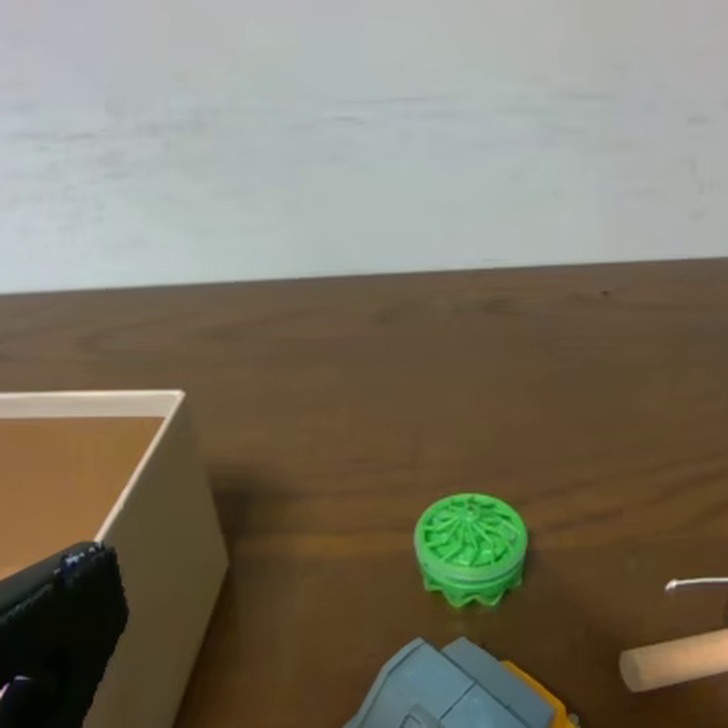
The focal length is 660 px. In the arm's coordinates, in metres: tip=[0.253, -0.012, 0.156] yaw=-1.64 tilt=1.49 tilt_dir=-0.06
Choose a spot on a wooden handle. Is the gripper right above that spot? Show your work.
Wooden handle: at (692, 658)
Spot straight below the gripper: below the picture
Gap right in the picture ≈ 0.091 m
Gap up in the picture ≈ 0.100 m
Picture right, in the arm's axes = (cos(yaw), sin(yaw)) = (cos(-1.64), sin(-1.64)) = (-0.069, -0.998)
Picture up, in the arm's axes = (-sin(yaw), cos(yaw)) = (0.998, -0.069)
Move = gap right × picture right + gap up × picture up = 0.091 × (-0.069, -0.998) + 0.100 × (0.998, -0.069) = (0.094, -0.098) m
Target = tip + move = (0.253, -0.012) + (0.094, -0.098) = (0.347, -0.110) m
Length of the move = √(0.094² + (-0.098)²) = 0.136 m
Lined up (within 0.02 m)? 0.136 ≥ 0.02, so no
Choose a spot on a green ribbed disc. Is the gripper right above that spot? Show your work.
Green ribbed disc: at (472, 532)
Spot straight below the gripper: below the picture
Gap right in the picture ≈ 0.009 m
Gap up in the picture ≈ 0.155 m
Picture right, in the arm's axes = (cos(yaw), sin(yaw)) = (cos(-1.64), sin(-1.64)) = (-0.069, -0.998)
Picture up, in the arm's axes = (-sin(yaw), cos(yaw)) = (0.998, -0.069)
Move = gap right × picture right + gap up × picture up = 0.009 × (-0.069, -0.998) + 0.155 × (0.998, -0.069) = (0.154, -0.020) m
Target = tip + move = (0.253, -0.012) + (0.154, -0.020) = (0.407, -0.032) m
Length of the move = √(0.154² + (-0.020)²) = 0.155 m
Lined up (within 0.02 m)? 0.155 ≥ 0.02, so no
